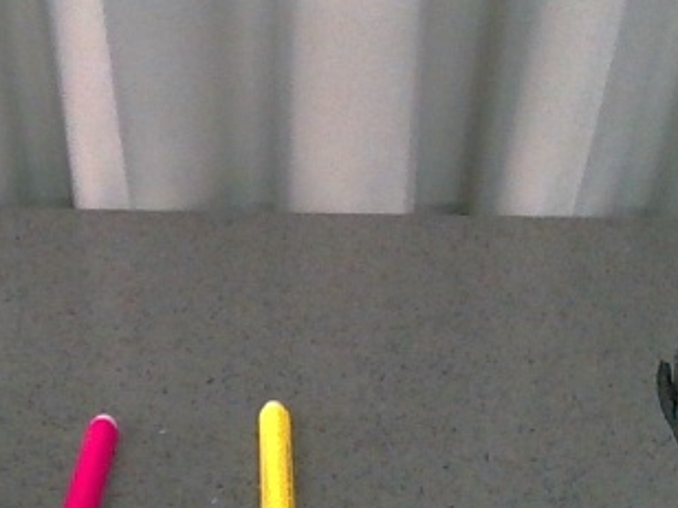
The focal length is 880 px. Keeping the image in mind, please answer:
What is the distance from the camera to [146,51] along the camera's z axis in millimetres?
573

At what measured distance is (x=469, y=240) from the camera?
2.069ft

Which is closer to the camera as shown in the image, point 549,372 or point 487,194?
point 549,372

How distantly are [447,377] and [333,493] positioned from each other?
0.355 feet

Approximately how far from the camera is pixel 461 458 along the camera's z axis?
0.47 meters

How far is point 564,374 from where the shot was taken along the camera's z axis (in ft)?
1.72

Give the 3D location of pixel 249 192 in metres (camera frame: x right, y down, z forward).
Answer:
(-0.071, -0.049, 0.690)

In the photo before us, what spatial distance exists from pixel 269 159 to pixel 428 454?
287 millimetres

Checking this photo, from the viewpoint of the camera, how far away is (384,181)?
651 mm

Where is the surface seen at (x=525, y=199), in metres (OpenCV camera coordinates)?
(0.136, -0.042, 0.672)

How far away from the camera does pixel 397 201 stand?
2.171 ft

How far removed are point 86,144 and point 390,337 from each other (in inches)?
10.21

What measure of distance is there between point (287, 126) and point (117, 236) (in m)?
0.15

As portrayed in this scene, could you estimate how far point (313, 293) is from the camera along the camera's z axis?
57.0 cm

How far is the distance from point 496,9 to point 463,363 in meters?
0.25

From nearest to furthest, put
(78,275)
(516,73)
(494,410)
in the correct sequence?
(494,410), (78,275), (516,73)

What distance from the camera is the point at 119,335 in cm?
52.4

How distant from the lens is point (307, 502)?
0.43 m

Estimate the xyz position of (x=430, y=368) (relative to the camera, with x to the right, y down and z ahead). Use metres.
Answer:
(0.050, 0.064, 0.519)

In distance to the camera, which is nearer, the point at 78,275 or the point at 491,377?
the point at 491,377

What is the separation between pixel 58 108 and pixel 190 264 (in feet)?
0.54

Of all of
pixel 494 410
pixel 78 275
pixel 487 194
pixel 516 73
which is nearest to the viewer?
pixel 494 410

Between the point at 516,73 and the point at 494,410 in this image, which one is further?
the point at 516,73
